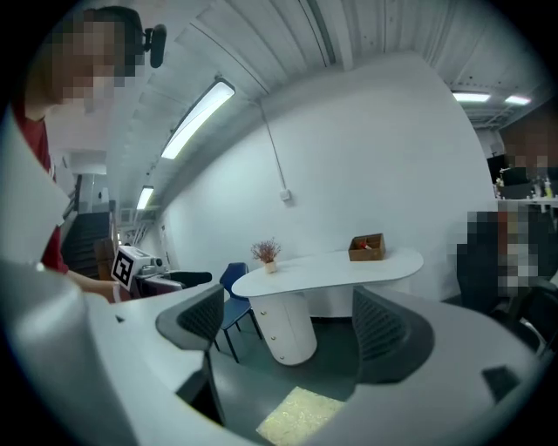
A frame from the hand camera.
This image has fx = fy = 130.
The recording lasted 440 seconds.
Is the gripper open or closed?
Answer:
The gripper is open.
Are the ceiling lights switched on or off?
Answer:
The ceiling lights are switched on.
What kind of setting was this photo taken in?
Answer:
An indoor room like an office or workspace
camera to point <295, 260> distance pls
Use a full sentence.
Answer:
Looking through the camera, point <295, 260> is about 1.143m away.
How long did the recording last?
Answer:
The recording lasted 440 seconds.
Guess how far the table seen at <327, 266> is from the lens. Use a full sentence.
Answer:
In this image, the depth of the table seen at <327, 266> is roughly 0.810m.
